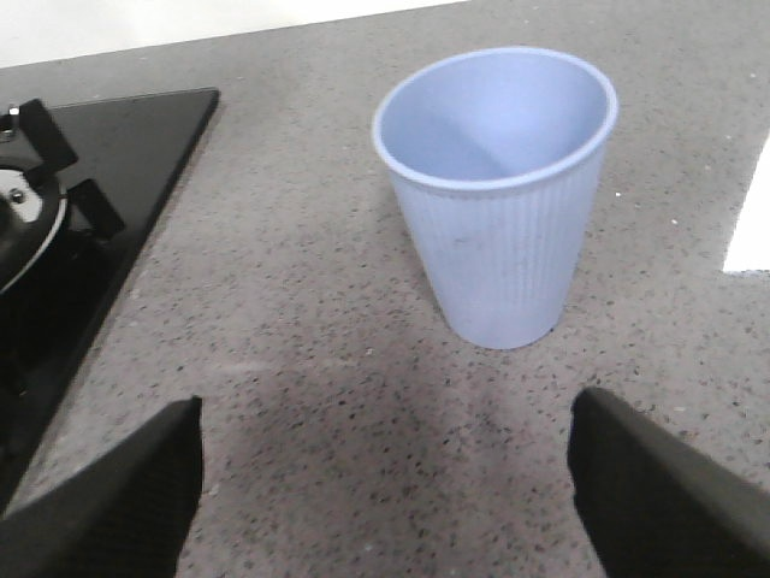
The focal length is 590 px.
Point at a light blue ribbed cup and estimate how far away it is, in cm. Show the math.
Pixel: (490, 137)
Endpoints: (442, 309), (514, 47)
Size in pixels = √((514 − 442)² + (309 − 47)²) = 272 px
True size ≈ 10.8 cm
Depth = focal length × true size / size in pixels = 590 × 10.8 / 272 = 23.4 cm
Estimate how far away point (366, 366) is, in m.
0.27
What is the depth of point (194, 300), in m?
0.32
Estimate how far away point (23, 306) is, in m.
0.34
